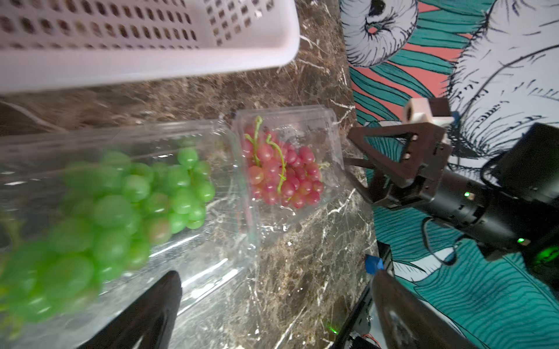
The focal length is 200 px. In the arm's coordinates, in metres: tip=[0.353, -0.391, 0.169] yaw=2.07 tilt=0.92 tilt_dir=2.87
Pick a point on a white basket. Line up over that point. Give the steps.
White basket: pixel (70, 42)
Spot straight below the gripper: (178, 237)
Offset right in the image ≈ -0.091 m
Offset up in the image ≈ 0.150 m
Image right, in the arm's axes = (cos(yaw), sin(yaw)) = (cos(2.07), sin(2.07)) = (-0.479, 0.878)
Image up, in the arm's axes = (-sin(yaw), cos(yaw)) = (-0.878, -0.479)
Move = offset right · image right + offset up · image up = -0.091 · (-0.479, 0.878) + 0.150 · (-0.878, -0.479) = (-0.088, -0.152) m
Goal = tip + move = (0.353, -0.391) + (-0.088, -0.152) = (0.265, -0.543) m
Length of the move = √((-0.088)² + (-0.152)²) = 0.176 m
Lined up before moving (within 0.02 m)? 0.176 ≥ 0.02, so no
